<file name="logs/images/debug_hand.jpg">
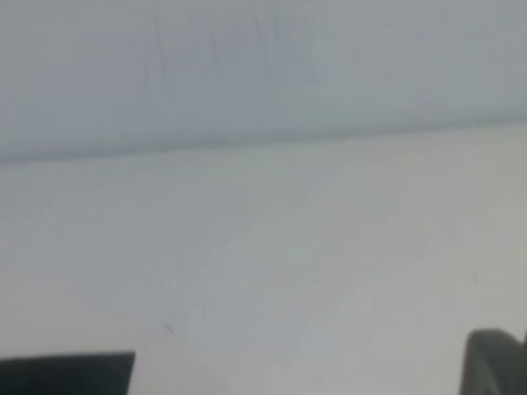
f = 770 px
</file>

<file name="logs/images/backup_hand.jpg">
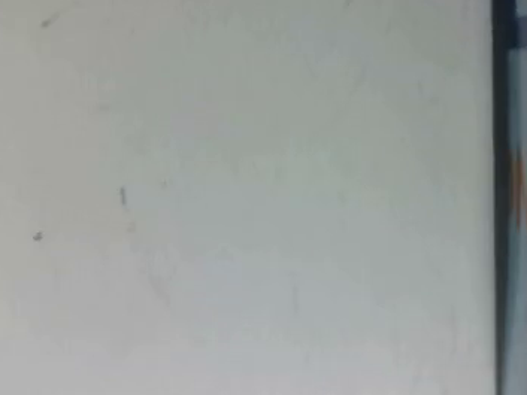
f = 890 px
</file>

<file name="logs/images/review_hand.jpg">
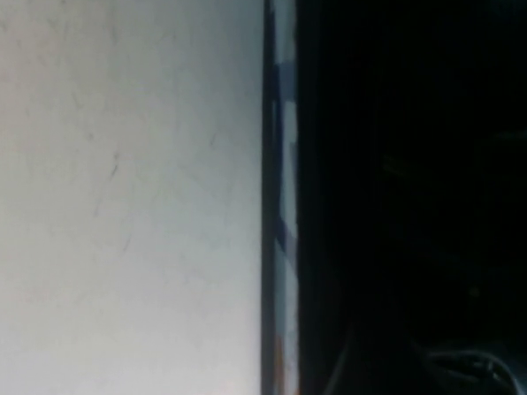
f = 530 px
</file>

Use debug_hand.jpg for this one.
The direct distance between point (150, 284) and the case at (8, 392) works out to 172 mm.
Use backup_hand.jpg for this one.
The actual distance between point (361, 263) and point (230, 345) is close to 42 mm.
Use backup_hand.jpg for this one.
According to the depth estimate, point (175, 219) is 236 mm from the camera.
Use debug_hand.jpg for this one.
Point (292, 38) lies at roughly 678 mm from the camera.
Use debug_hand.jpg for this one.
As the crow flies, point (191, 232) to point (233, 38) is 173 mm.
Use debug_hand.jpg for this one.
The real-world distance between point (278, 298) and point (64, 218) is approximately 229 mm.
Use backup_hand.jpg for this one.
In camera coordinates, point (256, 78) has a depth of 228 mm.
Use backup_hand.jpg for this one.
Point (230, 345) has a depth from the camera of 241 mm.
